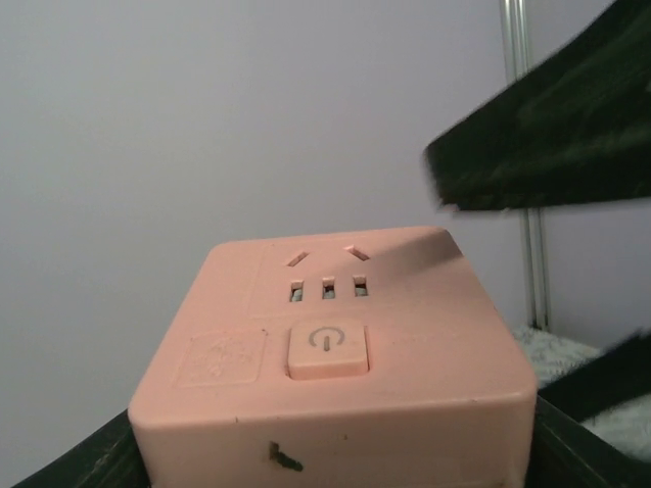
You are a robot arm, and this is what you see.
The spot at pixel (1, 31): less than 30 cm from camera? No.
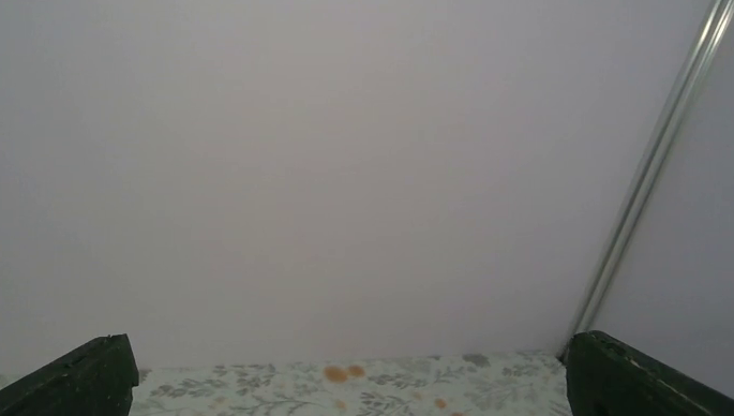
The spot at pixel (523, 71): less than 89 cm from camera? Yes.
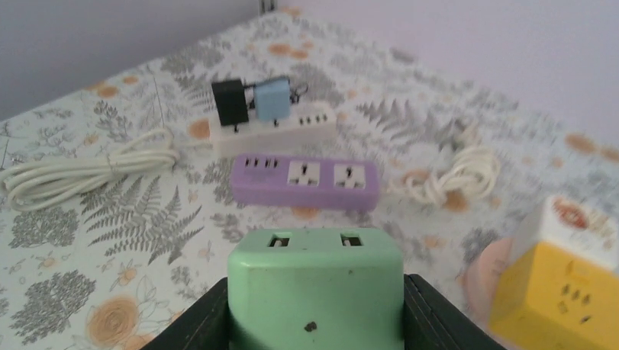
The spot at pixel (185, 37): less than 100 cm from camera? Yes.
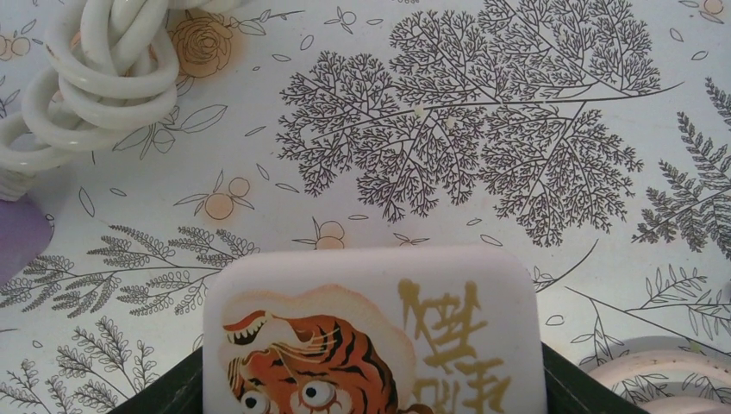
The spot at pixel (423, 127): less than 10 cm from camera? No.
